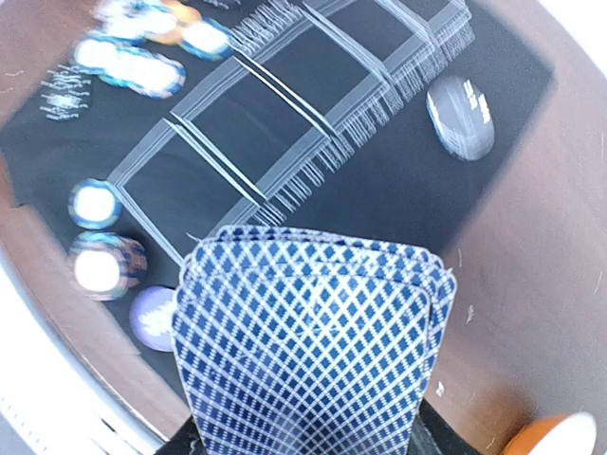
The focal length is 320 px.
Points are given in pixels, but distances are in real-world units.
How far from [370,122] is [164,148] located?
168 millimetres

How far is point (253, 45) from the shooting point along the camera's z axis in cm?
25.2

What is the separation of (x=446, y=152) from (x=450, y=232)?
0.07 m

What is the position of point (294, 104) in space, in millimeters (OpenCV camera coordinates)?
(-11, -98, 248)

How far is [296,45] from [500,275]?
27.3 centimetres

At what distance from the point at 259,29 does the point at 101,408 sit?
363mm

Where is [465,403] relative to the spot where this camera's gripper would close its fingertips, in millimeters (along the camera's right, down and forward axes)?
(140, 105, 143)

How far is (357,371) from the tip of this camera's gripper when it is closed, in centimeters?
3.3

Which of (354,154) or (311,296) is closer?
(311,296)

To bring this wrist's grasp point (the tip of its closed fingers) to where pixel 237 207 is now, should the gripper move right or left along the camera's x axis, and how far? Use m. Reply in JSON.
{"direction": "left", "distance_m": 0.054}

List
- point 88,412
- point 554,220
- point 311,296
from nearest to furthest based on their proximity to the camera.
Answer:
1. point 311,296
2. point 88,412
3. point 554,220

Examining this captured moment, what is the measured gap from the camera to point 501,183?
26.0cm

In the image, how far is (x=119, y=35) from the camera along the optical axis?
9.21 inches

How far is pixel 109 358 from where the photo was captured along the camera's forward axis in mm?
213

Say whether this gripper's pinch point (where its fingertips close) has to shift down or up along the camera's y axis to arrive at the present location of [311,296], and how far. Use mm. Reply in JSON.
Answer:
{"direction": "up", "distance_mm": 40}

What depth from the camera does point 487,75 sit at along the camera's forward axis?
0.877ft

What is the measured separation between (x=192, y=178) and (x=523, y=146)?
0.31 m

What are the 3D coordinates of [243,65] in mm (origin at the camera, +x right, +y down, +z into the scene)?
(-55, -136, 249)

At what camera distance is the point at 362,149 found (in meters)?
0.25

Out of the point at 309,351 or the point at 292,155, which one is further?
the point at 292,155

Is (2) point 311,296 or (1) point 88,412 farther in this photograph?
(1) point 88,412

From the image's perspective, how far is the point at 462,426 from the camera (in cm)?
23.3

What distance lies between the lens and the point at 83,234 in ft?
0.72

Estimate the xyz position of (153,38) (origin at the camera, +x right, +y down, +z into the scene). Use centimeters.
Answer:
(-14.4, -17.4, 24.1)

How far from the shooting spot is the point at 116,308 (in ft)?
0.71

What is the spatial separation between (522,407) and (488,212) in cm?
20.3

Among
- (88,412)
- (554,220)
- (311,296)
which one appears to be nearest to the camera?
(311,296)
